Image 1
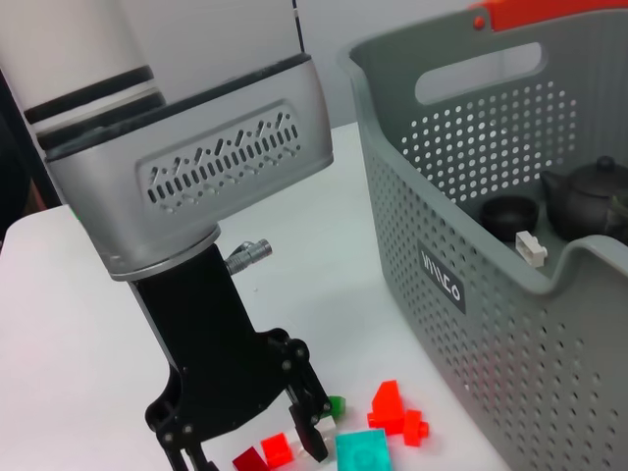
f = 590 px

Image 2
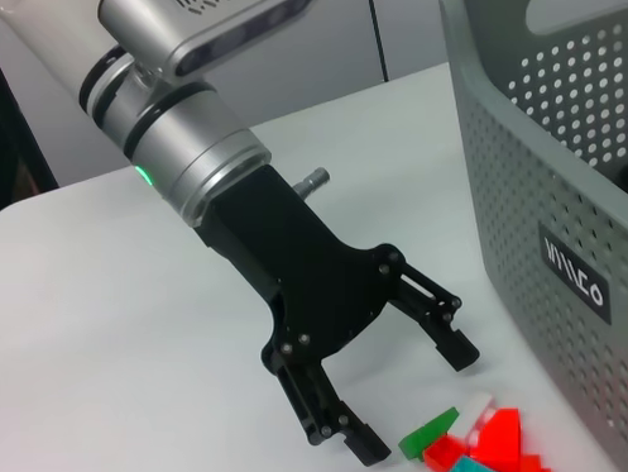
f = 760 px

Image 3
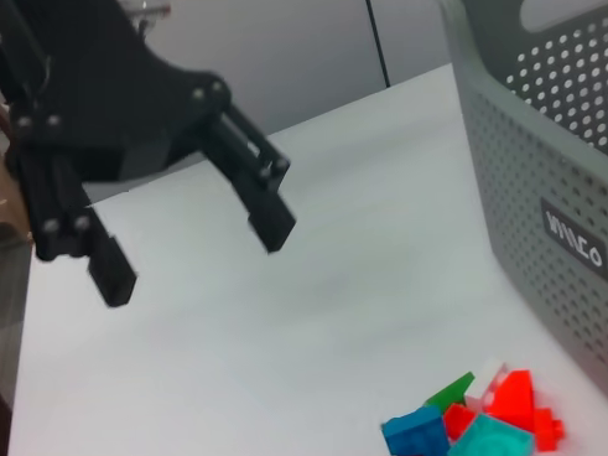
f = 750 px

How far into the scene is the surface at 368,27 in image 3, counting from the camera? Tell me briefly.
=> Roughly 89.1 centimetres from the viewpoint.
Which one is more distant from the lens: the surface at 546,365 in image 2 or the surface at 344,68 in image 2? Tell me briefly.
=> The surface at 344,68 in image 2 is farther.
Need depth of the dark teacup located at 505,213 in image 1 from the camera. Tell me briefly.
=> I'd say 52.4 centimetres.
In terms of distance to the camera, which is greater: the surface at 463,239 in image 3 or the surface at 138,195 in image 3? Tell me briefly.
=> That's the surface at 138,195 in image 3.
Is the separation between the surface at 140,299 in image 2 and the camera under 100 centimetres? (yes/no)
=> Yes
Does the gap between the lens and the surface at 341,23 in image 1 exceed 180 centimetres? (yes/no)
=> No
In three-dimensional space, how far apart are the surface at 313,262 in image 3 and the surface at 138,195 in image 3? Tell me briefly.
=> Roughly 26.9 centimetres in a straight line.
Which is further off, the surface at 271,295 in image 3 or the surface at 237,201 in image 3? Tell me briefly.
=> The surface at 237,201 in image 3 sits farther back.
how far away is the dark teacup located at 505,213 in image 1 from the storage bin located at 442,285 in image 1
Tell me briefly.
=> Around 21.2 centimetres.
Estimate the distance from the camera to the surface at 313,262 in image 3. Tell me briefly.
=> I'd estimate 57.6 centimetres.
